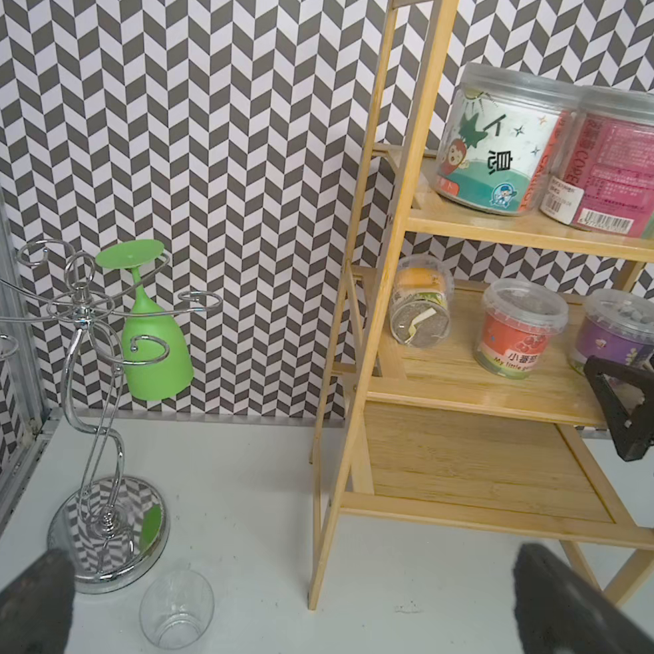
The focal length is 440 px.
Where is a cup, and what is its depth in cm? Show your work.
Location: (177, 604)
Endpoints: (140, 620), (210, 620)
Size in pixels = 210 - 140 = 70 px
Real size: about 7.7 cm
Depth = focal length * real size / size in pixels = 440 * 7.7 / 70 = 48.4 cm
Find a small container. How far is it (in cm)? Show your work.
Location: (523, 311)
Endpoints: (506, 377), (532, 283)
Size in pixels = sqrt((532 - 506)^2 + (377 - 283)^2) = 98 px
Real size: about 8.6 cm
Depth = focal length * real size / size in pixels = 440 * 8.6 / 98 = 38.6 cm
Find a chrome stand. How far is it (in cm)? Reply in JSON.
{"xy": [111, 524], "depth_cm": 56.7}
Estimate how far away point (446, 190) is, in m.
0.334
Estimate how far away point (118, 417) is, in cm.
73.7
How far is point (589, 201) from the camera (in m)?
0.318
